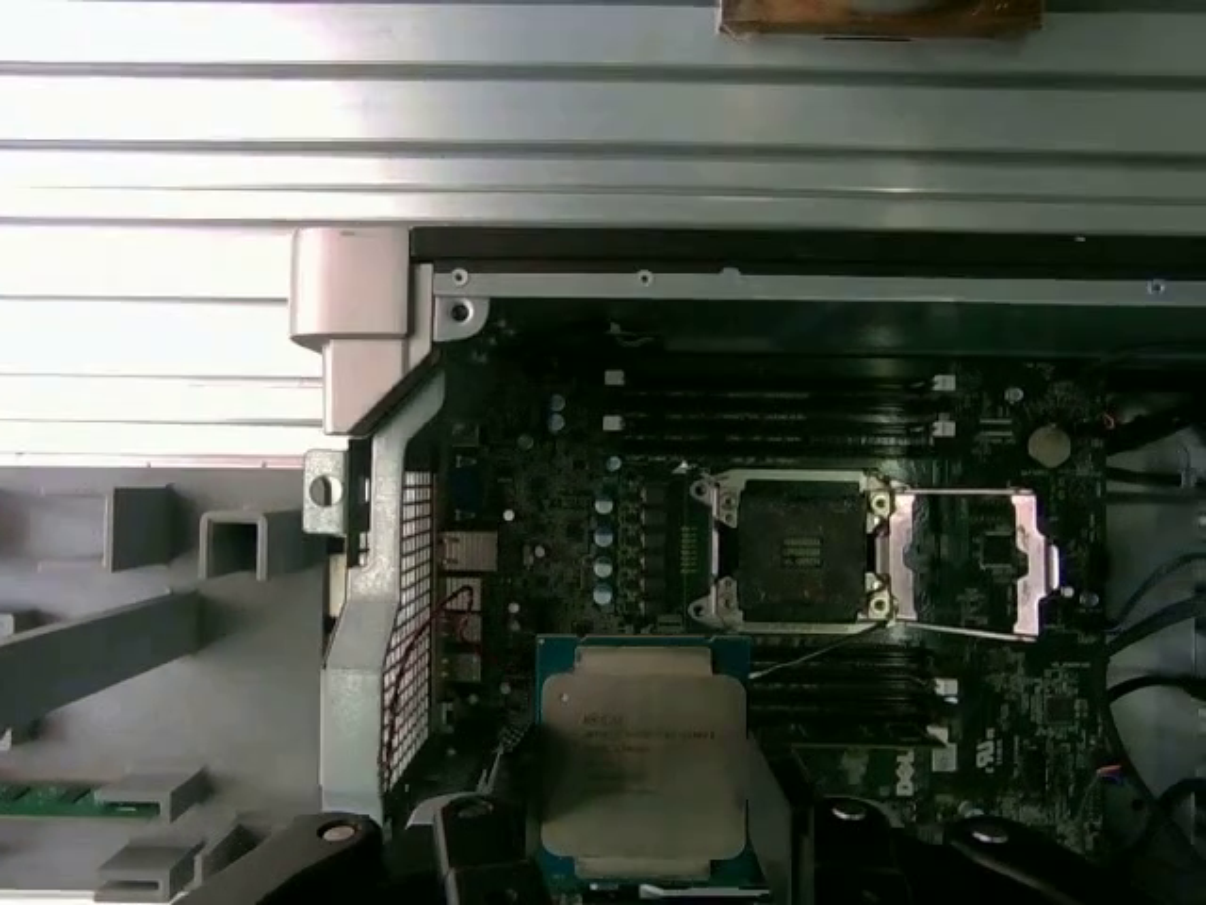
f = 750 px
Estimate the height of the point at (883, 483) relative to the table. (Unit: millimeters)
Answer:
Its height is 19 mm.
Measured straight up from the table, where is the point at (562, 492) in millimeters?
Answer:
It's 19 mm up.
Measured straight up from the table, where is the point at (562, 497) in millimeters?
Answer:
It's 17 mm up.
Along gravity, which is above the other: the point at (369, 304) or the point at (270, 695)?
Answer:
The point at (369, 304) is higher.
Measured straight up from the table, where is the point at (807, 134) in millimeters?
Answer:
It's 0 mm up.
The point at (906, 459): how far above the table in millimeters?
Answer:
Its height is 18 mm.
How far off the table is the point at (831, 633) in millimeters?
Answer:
Its height is 16 mm.
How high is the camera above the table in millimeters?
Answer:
It's 366 mm up.
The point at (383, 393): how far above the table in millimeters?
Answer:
It's 165 mm up.
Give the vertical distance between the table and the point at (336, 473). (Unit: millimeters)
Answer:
It's 152 mm up.
